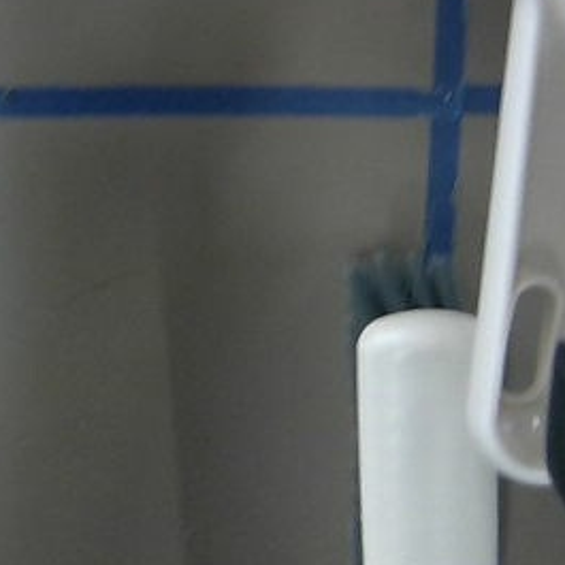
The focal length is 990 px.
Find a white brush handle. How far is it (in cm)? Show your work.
Location: (429, 485)
Edge pixels: (360, 485), (494, 481)
Apparent span = √((494 - 360)² + (485 - 481)²) = 134 px
Physical span ≈ 3.6 cm
Depth = focal length · physical span / apparent span = 990 · 3.6 / 134 = 26.6 cm
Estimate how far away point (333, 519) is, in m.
0.321
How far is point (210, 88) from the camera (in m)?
0.305
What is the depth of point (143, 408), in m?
0.316
